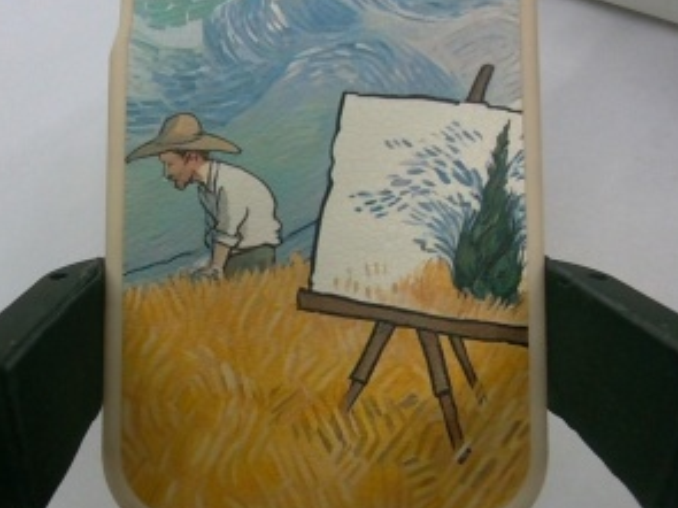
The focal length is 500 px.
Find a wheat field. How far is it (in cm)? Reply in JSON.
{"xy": [247, 449], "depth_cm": 8.0}
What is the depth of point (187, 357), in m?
0.08
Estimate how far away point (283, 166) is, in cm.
8.3
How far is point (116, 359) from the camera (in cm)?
8.3
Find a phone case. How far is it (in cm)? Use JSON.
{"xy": [327, 309], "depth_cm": 8.1}
